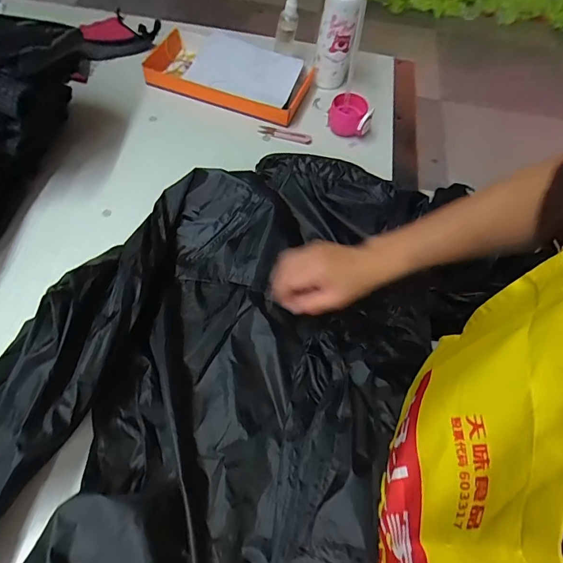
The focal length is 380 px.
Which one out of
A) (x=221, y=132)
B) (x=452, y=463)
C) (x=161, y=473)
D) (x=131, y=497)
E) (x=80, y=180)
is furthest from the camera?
(x=221, y=132)

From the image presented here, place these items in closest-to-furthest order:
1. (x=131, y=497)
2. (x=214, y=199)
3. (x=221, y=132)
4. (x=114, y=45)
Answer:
(x=131, y=497) < (x=214, y=199) < (x=221, y=132) < (x=114, y=45)

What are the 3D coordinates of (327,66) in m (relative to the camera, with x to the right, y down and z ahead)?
(0.087, -0.430, 0.800)

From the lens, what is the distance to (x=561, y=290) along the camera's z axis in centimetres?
22.2

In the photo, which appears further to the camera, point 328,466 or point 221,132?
point 221,132

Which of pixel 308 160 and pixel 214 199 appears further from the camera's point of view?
pixel 308 160

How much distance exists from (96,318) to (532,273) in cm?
40.3

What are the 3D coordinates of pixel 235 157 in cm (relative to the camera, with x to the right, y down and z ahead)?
(-9.0, -23.2, 72.5)

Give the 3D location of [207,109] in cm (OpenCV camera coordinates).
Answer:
(-15.0, -33.5, 75.3)

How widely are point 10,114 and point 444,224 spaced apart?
0.557 m

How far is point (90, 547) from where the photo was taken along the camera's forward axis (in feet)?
1.027

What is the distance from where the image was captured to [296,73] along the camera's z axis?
800 millimetres

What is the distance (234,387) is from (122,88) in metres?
0.632

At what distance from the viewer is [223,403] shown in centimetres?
43.7

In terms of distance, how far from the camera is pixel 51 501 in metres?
0.370

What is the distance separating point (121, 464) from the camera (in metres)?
0.384

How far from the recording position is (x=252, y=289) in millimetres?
530

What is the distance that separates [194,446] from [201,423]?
0.088ft

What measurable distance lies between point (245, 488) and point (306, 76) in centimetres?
76.4

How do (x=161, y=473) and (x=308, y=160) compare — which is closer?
(x=161, y=473)

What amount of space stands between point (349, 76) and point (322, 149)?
23.2 centimetres

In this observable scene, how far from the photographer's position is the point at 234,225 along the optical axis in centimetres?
57.2

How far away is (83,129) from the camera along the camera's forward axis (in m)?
0.663
